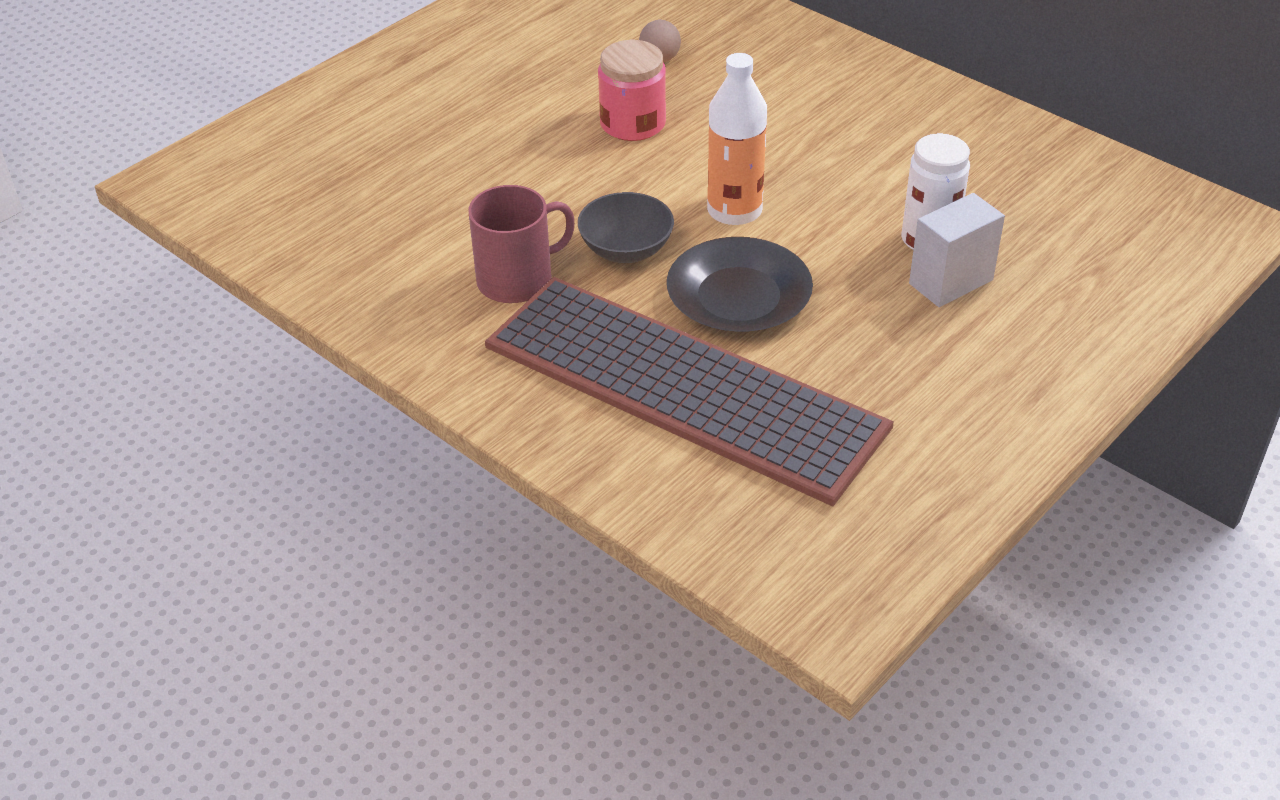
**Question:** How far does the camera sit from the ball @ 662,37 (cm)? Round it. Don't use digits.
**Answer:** Two hundred twelve centimetres.

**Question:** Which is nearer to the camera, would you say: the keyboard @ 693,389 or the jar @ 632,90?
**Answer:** The keyboard.

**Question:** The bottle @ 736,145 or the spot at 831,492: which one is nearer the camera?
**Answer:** The spot at 831,492.

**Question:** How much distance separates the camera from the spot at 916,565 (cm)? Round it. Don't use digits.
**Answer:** One hundred fifty-three centimetres.

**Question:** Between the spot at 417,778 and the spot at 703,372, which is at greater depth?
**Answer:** The spot at 417,778.

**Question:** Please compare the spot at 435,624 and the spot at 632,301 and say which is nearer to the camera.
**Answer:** The spot at 632,301.

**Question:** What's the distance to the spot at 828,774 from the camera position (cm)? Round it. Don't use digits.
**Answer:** Two hundred fourteen centimetres.

